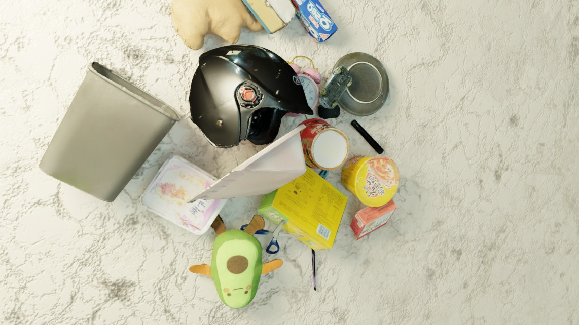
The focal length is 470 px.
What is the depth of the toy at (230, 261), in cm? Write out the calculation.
Opposite edges: (264, 221), (213, 281)
True size parallel to the image plane ≈ 19.3 cm
Size in pixels = √((264 - 213)² + (281 - 221)²) = 79 px
Depth = focal length · true size / size in pixels = 470 · 19.3 / 79 = 114.8 cm
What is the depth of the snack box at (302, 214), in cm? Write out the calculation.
Opposite edges: (264, 195), (334, 241)
True size parallel to the image plane ≈ 21.4 cm
Size in pixels = √((334 - 264)² + (241 - 195)²) = 84 px
Depth = focal length · true size / size in pixels = 470 · 21.4 / 84 = 119.7 cm
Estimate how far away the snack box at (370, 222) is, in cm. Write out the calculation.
Opposite edges: (352, 229), (396, 204)
True size parallel to the image plane ≈ 14.2 cm
Size in pixels = √((396 - 352)² + (229 - 204)²) = 51 px
Depth = focal length · true size / size in pixels = 470 · 14.2 / 51 = 130.9 cm
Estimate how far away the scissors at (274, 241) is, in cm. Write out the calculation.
Opposite edges: (240, 227), (282, 226)
True size parallel to the image plane ≈ 10.7 cm
Size in pixels = √((282 - 240)² + (227 - 226)²) = 42 px
Depth = focal length · true size / size in pixels = 470 · 10.7 / 42 = 119.7 cm
